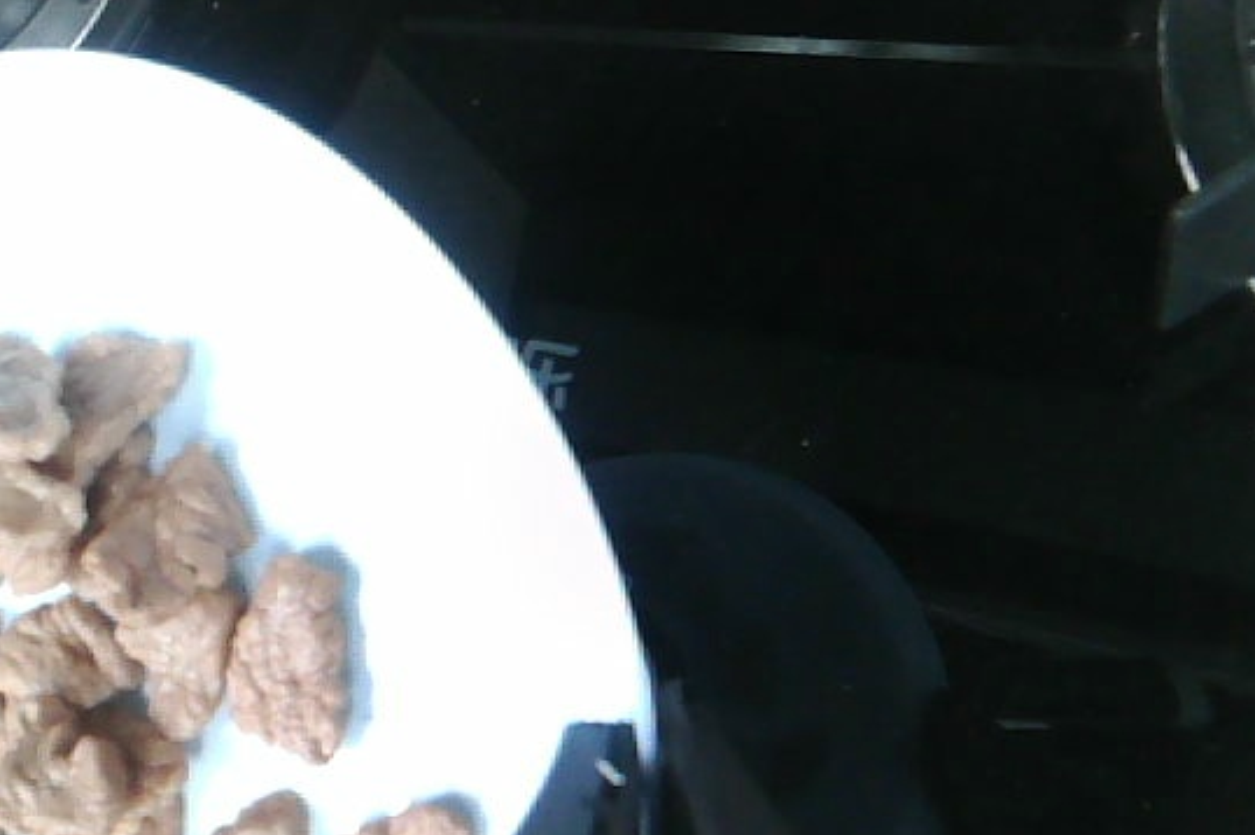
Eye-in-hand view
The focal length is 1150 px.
### Looking at the picture, what's the actual width of the meat @ column 288, row 668? [cm]
1.5

### how far the plate @ column 75, row 192 from the meat @ column 288, row 668
[cm]
6.4

### Measure the meat @ column 288, row 668 for me, longest side. [cm]
2.4

